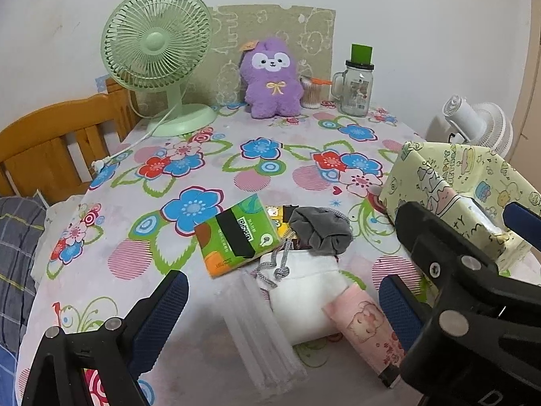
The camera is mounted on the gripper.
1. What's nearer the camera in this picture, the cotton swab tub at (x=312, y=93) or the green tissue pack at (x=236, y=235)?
The closer one is the green tissue pack.
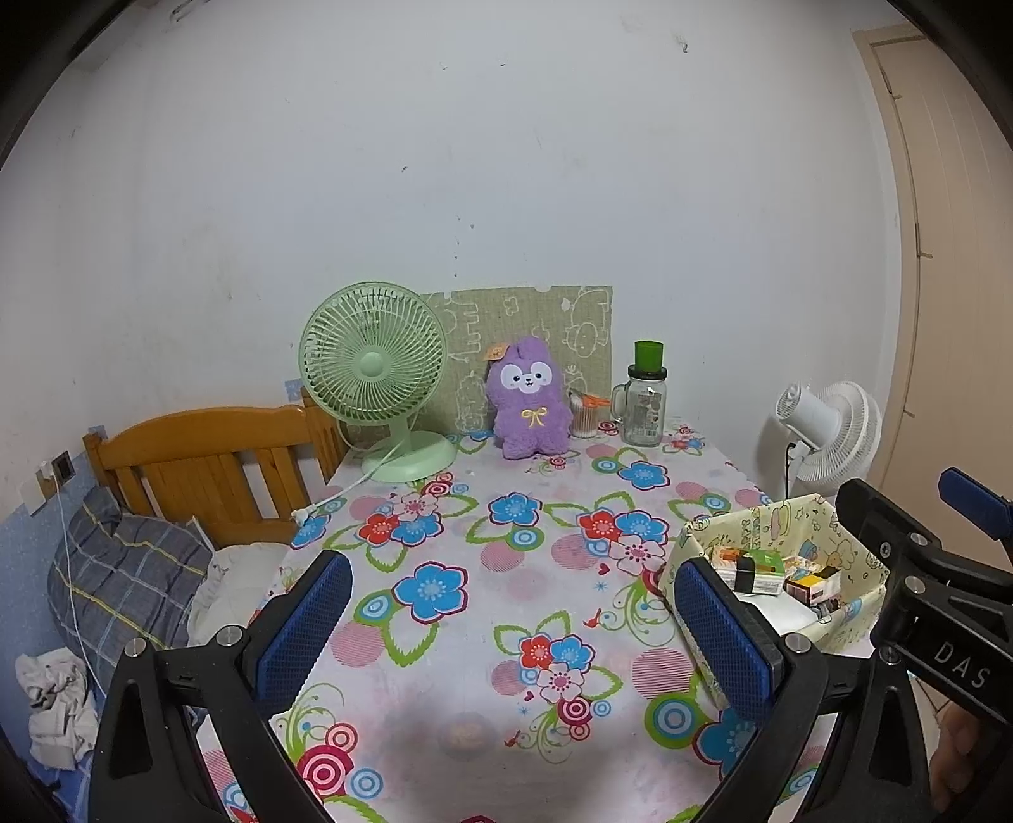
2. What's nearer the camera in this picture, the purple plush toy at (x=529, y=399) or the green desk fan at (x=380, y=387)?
The closer one is the green desk fan.
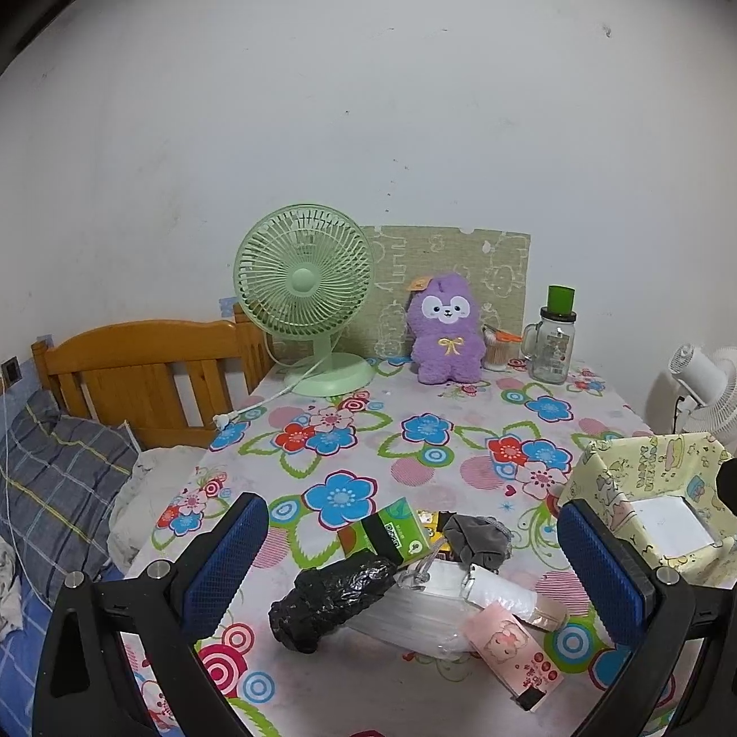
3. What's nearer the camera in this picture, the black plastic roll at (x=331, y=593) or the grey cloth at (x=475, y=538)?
The closer one is the black plastic roll.
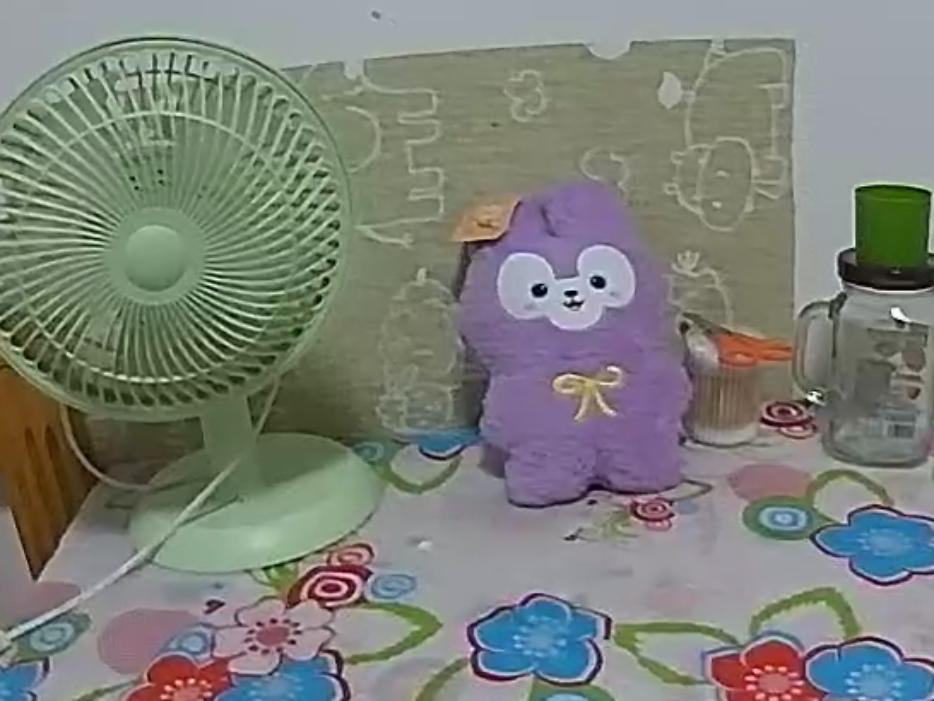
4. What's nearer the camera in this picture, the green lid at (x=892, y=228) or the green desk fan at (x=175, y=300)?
The closer one is the green desk fan.
